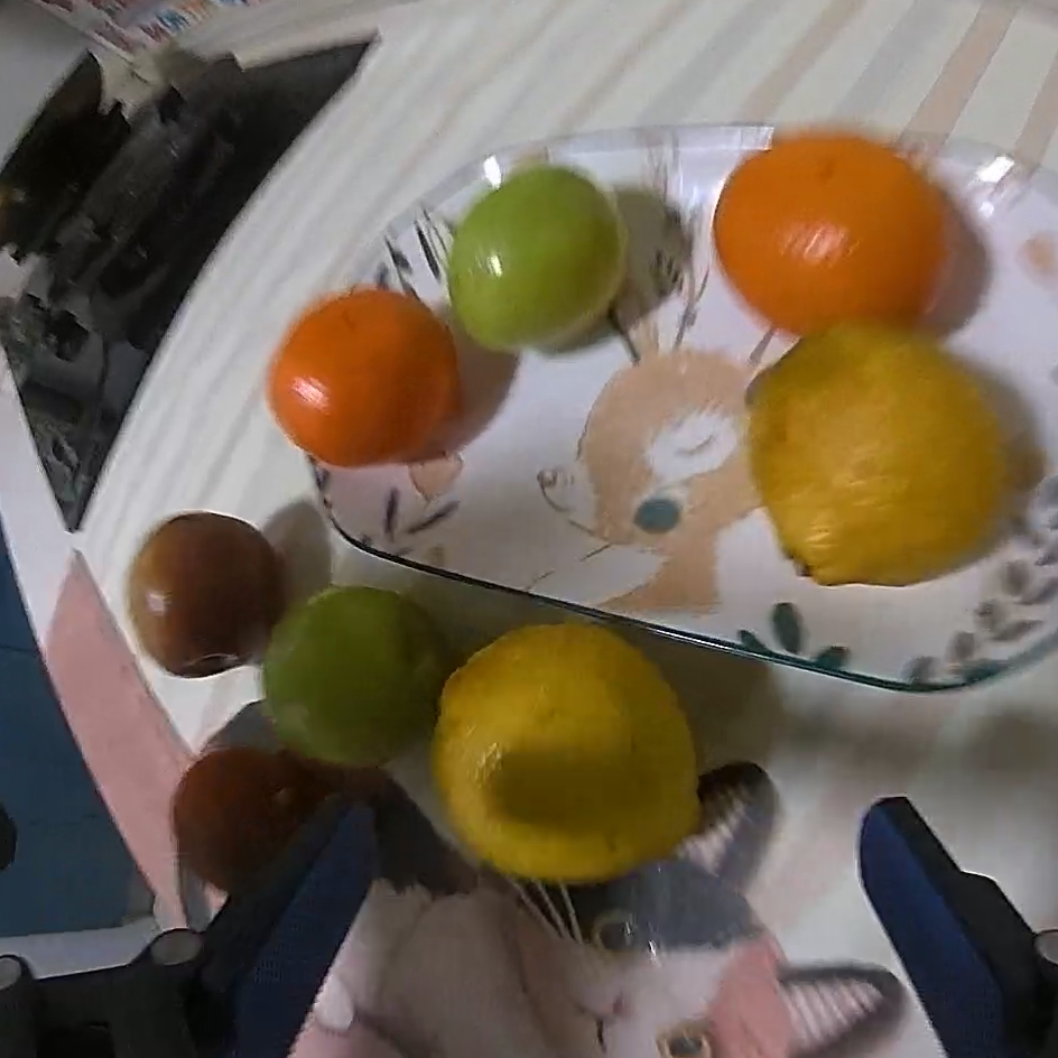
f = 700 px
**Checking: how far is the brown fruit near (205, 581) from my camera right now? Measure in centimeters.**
21.5 centimeters

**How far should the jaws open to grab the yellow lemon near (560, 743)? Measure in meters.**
0.059 meters

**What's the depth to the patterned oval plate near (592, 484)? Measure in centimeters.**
20.2 centimeters

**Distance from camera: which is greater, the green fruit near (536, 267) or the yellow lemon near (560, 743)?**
The green fruit

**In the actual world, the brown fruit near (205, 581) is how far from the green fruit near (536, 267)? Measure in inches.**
6.1 inches

